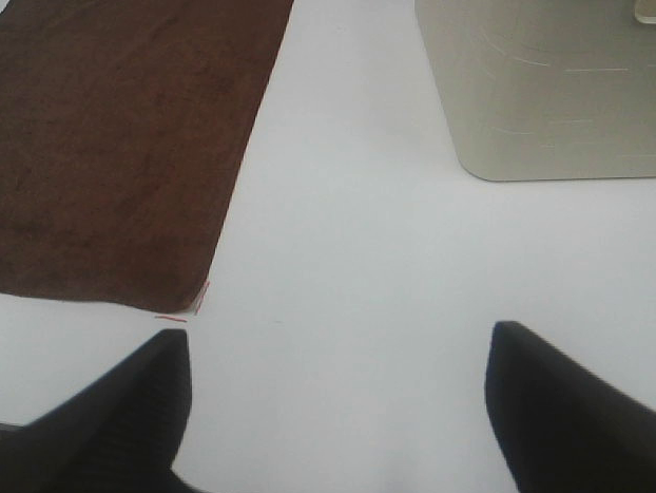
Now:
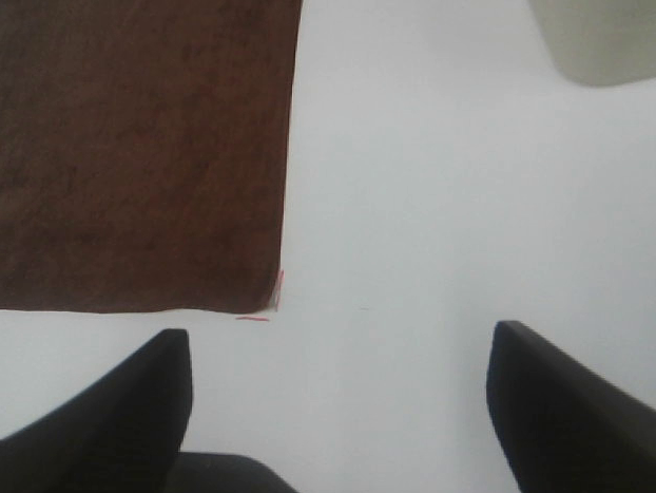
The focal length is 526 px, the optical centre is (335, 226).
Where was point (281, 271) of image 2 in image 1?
[207, 282]
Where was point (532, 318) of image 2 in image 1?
[422, 346]
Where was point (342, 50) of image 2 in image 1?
[295, 121]
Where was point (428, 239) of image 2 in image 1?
[344, 272]
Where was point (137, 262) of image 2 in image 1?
[69, 256]
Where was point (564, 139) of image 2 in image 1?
[462, 215]
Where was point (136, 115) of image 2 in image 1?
[101, 137]
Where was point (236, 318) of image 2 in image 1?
[155, 316]
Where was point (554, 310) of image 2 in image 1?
[441, 342]
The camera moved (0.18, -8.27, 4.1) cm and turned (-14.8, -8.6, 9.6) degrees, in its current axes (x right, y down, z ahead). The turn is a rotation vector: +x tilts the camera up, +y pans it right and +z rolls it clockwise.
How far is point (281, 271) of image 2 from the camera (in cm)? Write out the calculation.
Same point in image 1: (207, 282)
Lens distortion: small
With the camera's turn undone = (207, 282) rotated by (14.8, 8.6, -9.6) degrees = (288, 160)
Shift in y = 160 - 271 = -111 px
Pixels from centre = 160 - 226 = -66 px
Depth = (focal length * move down - pixels from centre * move ahead) / shift = (526 * (-8.27) - (-66) * 4.1) / (-111) = (-4350.02 - (-270.6)) / (-111) = -4079.42 / (-111) = 36.8 cm
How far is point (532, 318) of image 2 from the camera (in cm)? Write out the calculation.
Same point in image 1: (422, 346)
Lens distortion: small
With the camera's turn undone = (422, 346) rotated by (14.8, 8.6, -9.6) degrees = (511, 187)
Shift in y = 187 - 318 = -131 px
Pixels from centre = 187 - 226 = -39 px
Depth = (focal length * move down - pixels from centre * move ahead) / shift = (526 * (-8.27) - (-39) * 4.1) / (-131) = (-4350.02 - (-159.9)) / (-131) = -4190.12 / (-131) = 32.0 cm
